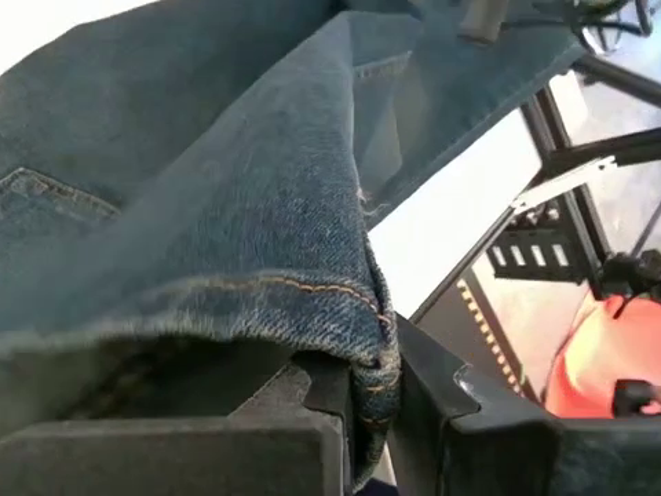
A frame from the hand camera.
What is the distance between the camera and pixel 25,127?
32.1 centimetres
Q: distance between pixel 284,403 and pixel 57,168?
34.1 centimetres
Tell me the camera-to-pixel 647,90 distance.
58.6 centimetres
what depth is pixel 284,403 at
6.2 centimetres
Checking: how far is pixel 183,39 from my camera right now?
37.8 centimetres
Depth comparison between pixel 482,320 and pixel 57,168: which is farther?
pixel 482,320
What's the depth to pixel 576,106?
76.4 centimetres
